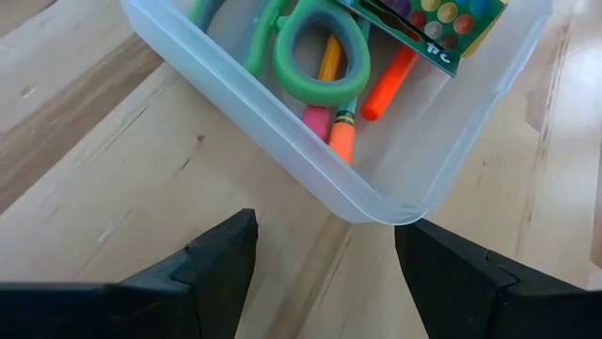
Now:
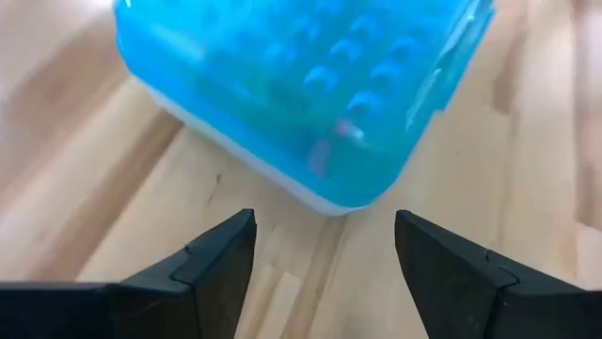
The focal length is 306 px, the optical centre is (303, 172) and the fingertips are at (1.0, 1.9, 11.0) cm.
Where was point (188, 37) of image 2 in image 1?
out of view
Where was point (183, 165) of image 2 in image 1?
[158, 112]
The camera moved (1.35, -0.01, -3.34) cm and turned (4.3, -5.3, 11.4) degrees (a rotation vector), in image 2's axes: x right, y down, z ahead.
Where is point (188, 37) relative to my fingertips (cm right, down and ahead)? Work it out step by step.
Match in image 1: out of view, so can't triangulate
Depth by eye ≈ 10.4 cm
Right of the camera = (x − centre x) × depth / focal length = (188 − 303) × 10.4 / 306 = -3.9 cm
Down from the camera = (y − centre y) × depth / focal length = (37 − 172) × 10.4 / 306 = -4.6 cm
Offset = (right, down, depth) − fingertips = (-3.9, -4.6, 10.4) − (1.0, 1.9, 11.0) = (-4.9, -6.5, -0.6) cm
Between the fingers? no
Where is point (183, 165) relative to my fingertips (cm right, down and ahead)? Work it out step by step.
Match in image 1: (158, 112)
Lens distortion: small
Corrected for the turn = (158, 112) rotated by (-4.3, 5.3, -11.4) degrees = (186, 163)
Shift in x = 186 − 183 = 3 px, too small to triangulate
Depth by eye ≈ 15.1 cm
Right of the camera = (x − centre x) × depth / focal length = (183 − 303) × 15.1 / 306 = -5.9 cm
Down from the camera = (y − centre y) × depth / focal length = (165 − 172) × 15.1 / 306 = -0.3 cm
Offset = (right, down, depth) − fingertips = (-5.9, -0.3, 15.1) − (1.0, 1.9, 11.0) = (-6.9, -2.2, 4.1) cm
Between the fingers? no
